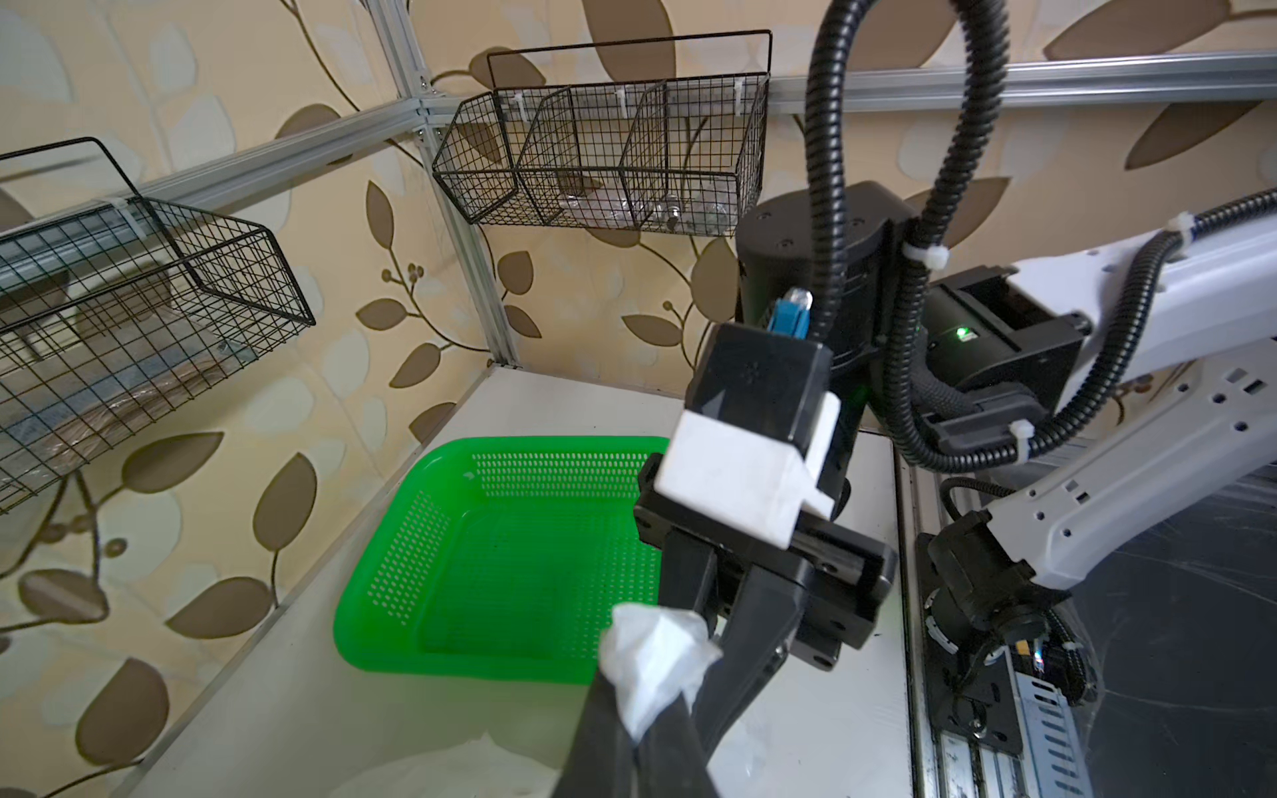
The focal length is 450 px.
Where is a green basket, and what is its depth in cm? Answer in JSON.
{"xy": [503, 558], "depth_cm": 56.8}
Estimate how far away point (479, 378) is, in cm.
87.0
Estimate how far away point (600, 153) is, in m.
0.581
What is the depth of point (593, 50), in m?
0.530
